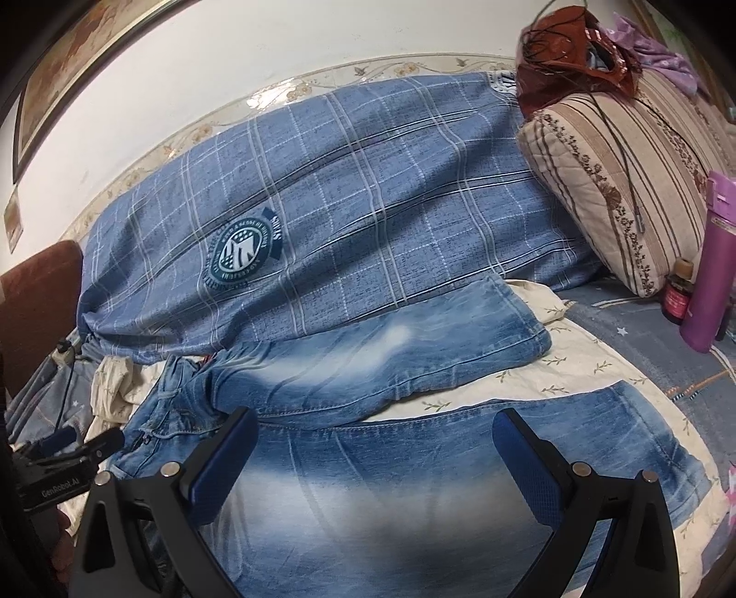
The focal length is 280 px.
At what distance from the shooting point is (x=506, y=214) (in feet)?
1.281

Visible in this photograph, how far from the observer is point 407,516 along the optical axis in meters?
0.167

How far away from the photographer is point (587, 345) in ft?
0.833

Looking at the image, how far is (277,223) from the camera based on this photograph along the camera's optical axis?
0.424 metres

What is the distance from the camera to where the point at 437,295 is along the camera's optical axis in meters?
0.396

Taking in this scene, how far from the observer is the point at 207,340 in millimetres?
431

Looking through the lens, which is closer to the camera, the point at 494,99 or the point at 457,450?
the point at 457,450

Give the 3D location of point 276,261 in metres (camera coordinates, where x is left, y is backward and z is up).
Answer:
(0.153, -0.421, 0.100)

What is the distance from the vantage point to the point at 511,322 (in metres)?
0.284

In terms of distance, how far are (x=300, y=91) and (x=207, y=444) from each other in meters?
0.831

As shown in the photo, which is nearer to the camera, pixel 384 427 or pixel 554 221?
pixel 384 427

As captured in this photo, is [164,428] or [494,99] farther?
[494,99]

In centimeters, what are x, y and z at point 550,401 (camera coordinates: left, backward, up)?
(-14.8, -19.5, -6.4)

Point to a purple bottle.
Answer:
[709, 262]

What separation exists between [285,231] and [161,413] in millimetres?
345

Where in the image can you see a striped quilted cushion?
(612, 193)

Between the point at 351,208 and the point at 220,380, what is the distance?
0.311 meters

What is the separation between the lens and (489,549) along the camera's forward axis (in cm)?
12.8

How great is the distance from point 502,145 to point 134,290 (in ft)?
2.599

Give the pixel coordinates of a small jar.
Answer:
(679, 295)
